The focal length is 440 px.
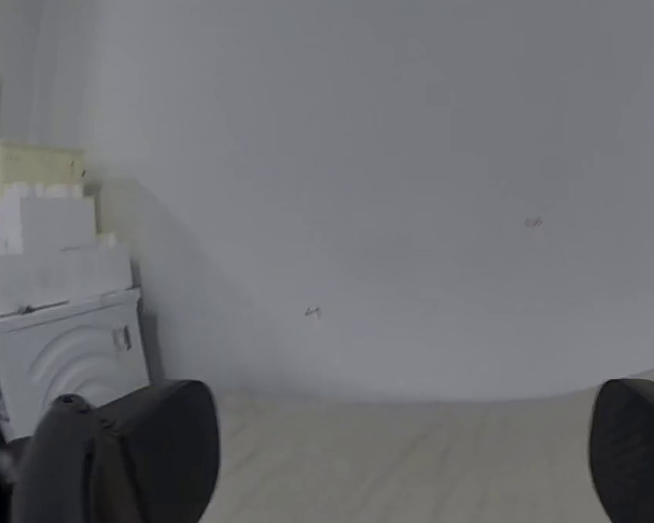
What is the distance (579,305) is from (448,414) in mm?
451

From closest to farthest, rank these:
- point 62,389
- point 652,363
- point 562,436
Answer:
point 562,436
point 652,363
point 62,389

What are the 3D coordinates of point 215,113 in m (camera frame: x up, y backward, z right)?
(0.474, -1.376, -0.380)

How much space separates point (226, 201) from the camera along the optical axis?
54.80 inches

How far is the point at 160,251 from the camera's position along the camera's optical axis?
151.9cm

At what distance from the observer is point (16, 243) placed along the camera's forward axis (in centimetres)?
104.6

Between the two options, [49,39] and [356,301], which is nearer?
[356,301]

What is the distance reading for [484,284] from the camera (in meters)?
1.127

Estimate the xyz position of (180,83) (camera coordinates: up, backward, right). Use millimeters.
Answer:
(603, -1423, -539)

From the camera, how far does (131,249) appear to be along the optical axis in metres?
1.576

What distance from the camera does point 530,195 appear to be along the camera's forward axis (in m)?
1.054

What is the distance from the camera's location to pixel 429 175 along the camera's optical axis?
1146 mm

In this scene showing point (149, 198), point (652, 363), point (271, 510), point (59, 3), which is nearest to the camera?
point (271, 510)

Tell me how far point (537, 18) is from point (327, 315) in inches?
41.42

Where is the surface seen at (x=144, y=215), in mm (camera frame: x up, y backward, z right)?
(148, -1534, -672)

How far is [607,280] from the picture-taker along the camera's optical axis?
1.004 metres

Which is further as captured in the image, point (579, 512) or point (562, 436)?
point (562, 436)

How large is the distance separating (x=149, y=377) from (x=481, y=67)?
154.3 centimetres

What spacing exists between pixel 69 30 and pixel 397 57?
1.602 m

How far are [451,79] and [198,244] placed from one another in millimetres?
957

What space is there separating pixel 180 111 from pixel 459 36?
96.8cm

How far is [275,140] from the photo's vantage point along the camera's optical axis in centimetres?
130.5

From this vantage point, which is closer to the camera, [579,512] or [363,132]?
[579,512]
